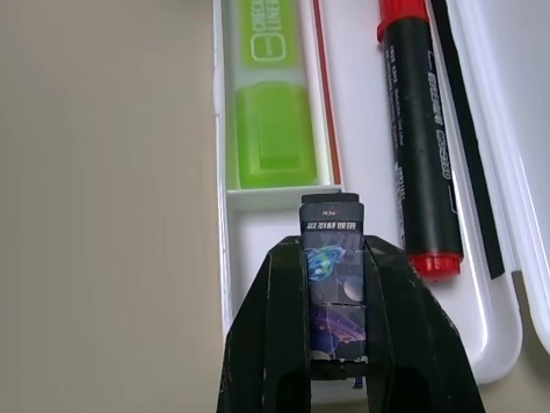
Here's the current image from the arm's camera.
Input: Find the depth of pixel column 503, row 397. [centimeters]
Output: about 13.0 cm
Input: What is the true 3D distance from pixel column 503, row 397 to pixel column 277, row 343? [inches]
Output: about 3.6 in
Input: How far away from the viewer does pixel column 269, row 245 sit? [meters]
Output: about 0.141 m
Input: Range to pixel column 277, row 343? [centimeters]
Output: about 7.8 cm
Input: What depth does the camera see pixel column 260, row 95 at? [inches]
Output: about 5.8 in
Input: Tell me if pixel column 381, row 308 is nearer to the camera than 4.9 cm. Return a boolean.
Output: false
